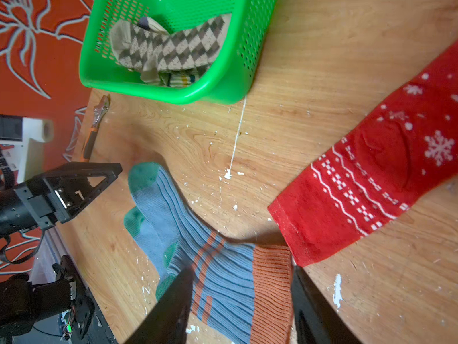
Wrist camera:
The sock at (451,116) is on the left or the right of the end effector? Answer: Looks like right.
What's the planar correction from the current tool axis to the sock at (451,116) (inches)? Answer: Shift 6.6 inches to the right and 2.1 inches up.
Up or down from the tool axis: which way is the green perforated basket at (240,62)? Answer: The gripper should go up.
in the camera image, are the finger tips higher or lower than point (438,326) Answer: In the camera image, the finger tips appear higher than point (438,326).
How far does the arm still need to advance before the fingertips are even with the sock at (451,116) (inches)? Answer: Roughly 3.8 inches ahead of the tips.
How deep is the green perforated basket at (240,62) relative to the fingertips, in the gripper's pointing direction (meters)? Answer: Approx. 0.186 meters.
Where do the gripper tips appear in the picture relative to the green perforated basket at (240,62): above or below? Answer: In the picture, the gripper tips are below the green perforated basket at (240,62).
